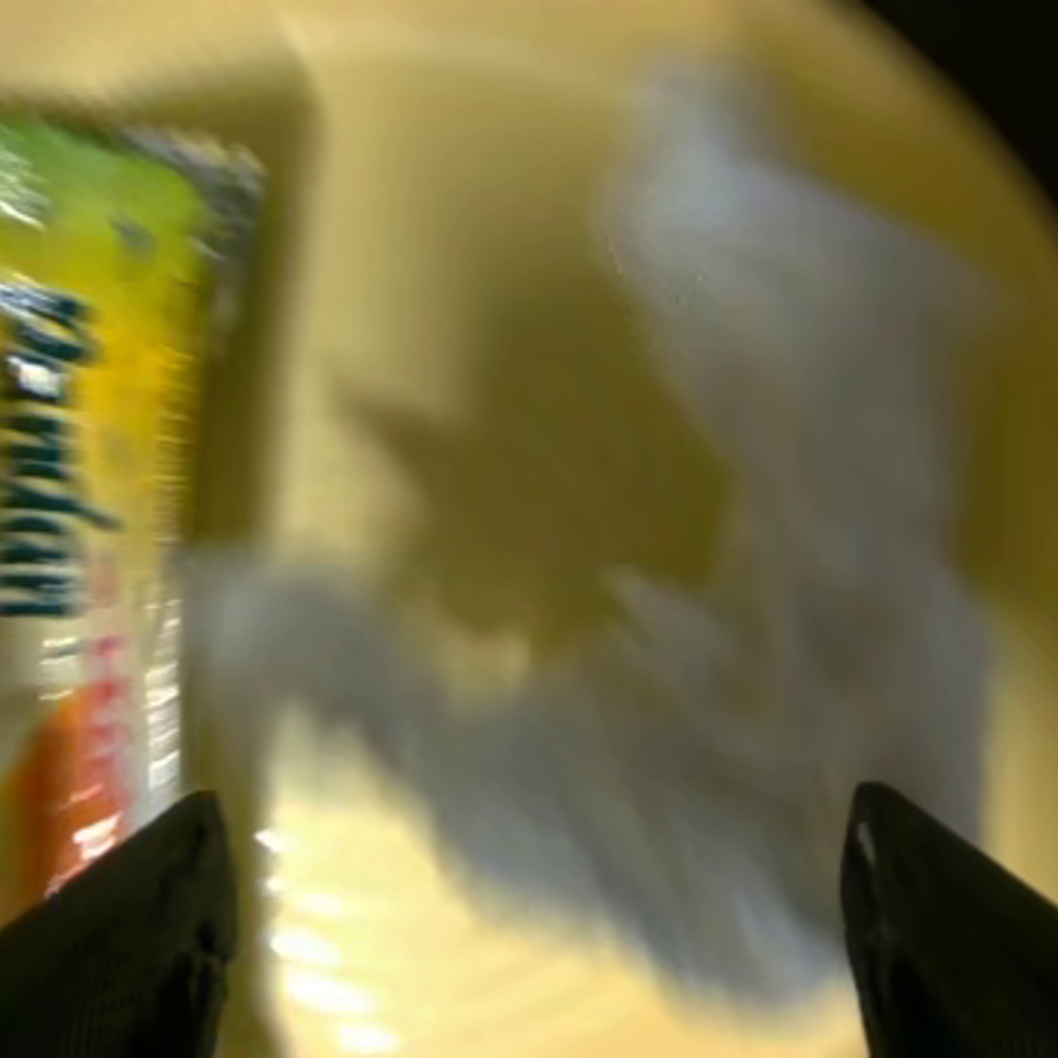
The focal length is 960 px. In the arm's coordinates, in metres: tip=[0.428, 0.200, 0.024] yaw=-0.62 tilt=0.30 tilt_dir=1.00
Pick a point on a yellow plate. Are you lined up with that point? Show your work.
Yellow plate: pixel (448, 439)
Where the gripper would land: (525, 747)
Error right in the image ~ -0.010 m
Error up in the image ~ 0.041 m
Image right, in the arm's axes = (cos(yaw), sin(yaw)) = (cos(-0.62), sin(-0.62)) = (0.814, -0.581)
Image up, in the arm's axes = (-sin(yaw), cos(yaw)) = (0.581, 0.814)
Move = error right * image right + error up * image up = -0.010 * (0.814, -0.581) + 0.041 * (0.581, 0.814) = (0.016, 0.039) m
New position = tip + move = (0.428, 0.200) + (0.016, 0.039) = (0.444, 0.239) m
Distance to move = sqrt(0.016**2 + 0.039**2) = 0.042 m
Lined up (within 0.02 m)? 0.042 >= 0.02, so no
